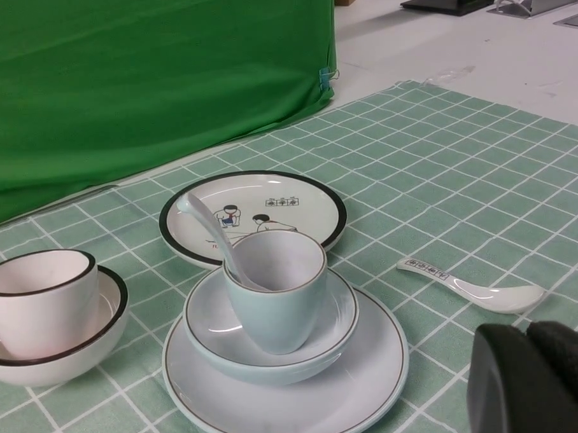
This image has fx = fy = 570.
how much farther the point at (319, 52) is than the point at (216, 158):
115 mm
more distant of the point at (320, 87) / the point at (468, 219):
the point at (320, 87)
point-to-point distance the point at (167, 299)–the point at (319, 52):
498 mm
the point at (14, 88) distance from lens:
579 mm
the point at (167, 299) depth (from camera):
502 mm
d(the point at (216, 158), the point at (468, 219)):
324 mm
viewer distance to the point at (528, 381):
93 mm
